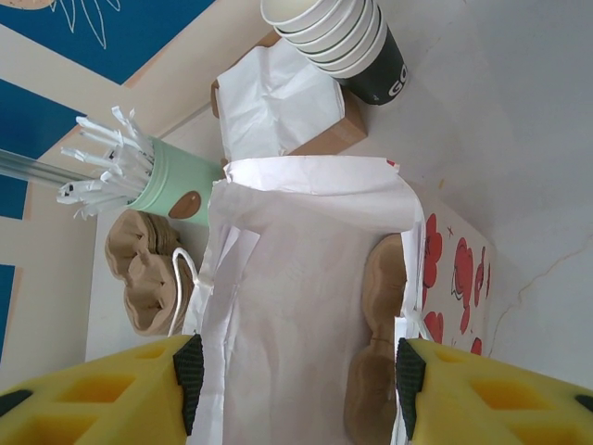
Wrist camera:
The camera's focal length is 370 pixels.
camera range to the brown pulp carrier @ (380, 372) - 13.9 inches
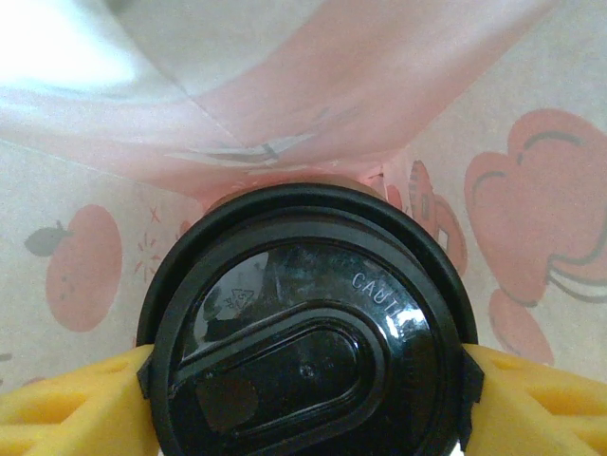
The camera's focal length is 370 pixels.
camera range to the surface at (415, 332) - 3.5 inches
